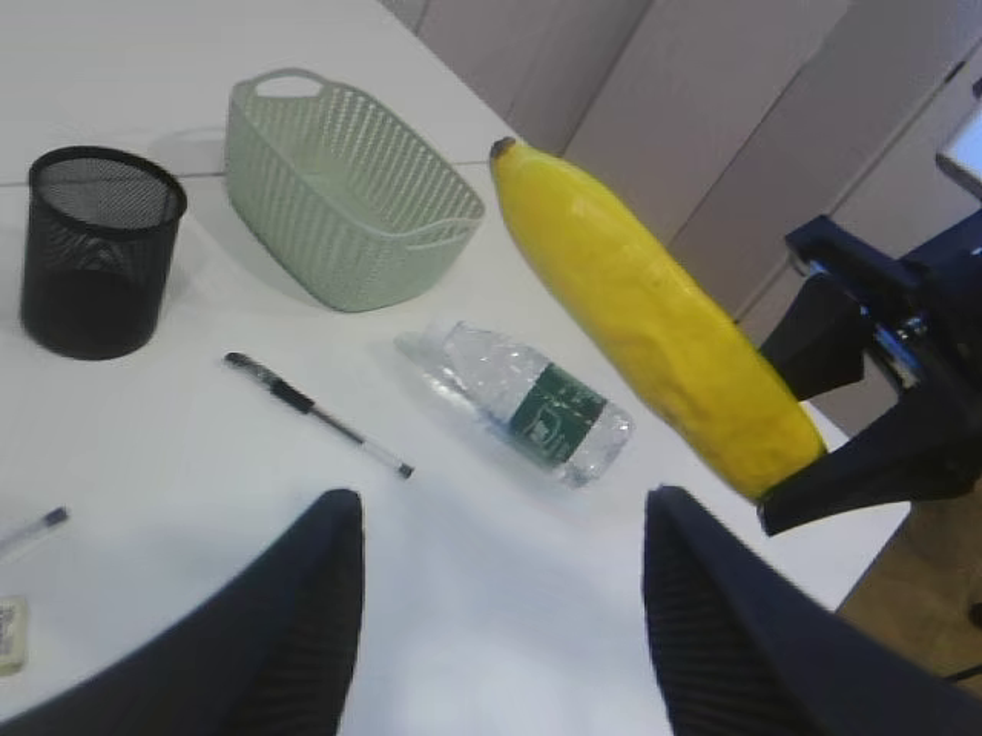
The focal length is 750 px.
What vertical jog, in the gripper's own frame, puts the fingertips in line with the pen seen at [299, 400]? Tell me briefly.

You'd move 0.15 meters down.

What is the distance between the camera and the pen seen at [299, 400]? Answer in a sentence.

Along the camera's viewing axis, the pen seen at [299, 400] is 0.51 meters out.

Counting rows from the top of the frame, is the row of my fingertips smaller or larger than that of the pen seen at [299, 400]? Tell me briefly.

The row number is larger for the fingertips.

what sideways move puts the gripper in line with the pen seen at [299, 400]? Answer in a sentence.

The left/right displacement of the pen seen at [299, 400] relative to the tool tip is 0.14 meters to the left.

